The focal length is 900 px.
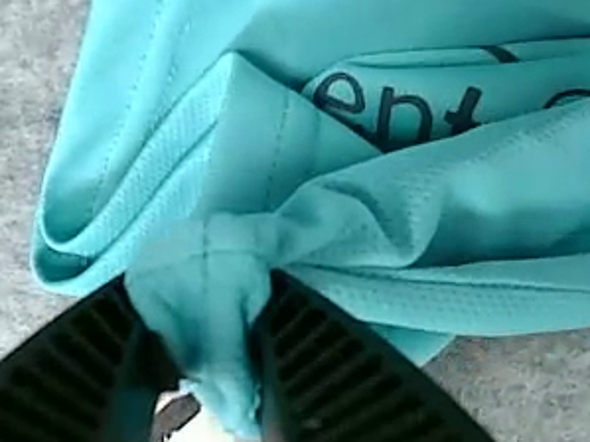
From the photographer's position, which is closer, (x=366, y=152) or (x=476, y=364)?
(x=366, y=152)

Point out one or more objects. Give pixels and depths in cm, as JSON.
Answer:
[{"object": "teal shirt", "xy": [464, 24], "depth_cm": 16.8}]

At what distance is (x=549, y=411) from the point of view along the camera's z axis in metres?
0.270

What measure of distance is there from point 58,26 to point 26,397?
90 mm

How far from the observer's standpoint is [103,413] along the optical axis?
99 millimetres

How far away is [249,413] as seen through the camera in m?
0.122

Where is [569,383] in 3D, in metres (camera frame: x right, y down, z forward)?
(0.077, 0.045, 0.262)

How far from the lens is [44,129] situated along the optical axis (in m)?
0.185

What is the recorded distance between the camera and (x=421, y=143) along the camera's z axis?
0.582 feet

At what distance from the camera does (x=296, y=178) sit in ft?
0.551

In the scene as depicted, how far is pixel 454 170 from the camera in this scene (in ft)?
0.516

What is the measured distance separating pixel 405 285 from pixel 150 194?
0.191ft

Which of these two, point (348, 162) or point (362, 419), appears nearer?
point (362, 419)

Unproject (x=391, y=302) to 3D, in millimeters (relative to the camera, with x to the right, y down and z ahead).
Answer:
(17, 14, 158)

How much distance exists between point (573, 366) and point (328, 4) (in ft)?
0.464

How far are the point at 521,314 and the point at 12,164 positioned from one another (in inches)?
4.29

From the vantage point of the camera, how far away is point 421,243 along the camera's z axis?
156 millimetres

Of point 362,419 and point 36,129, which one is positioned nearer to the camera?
point 362,419
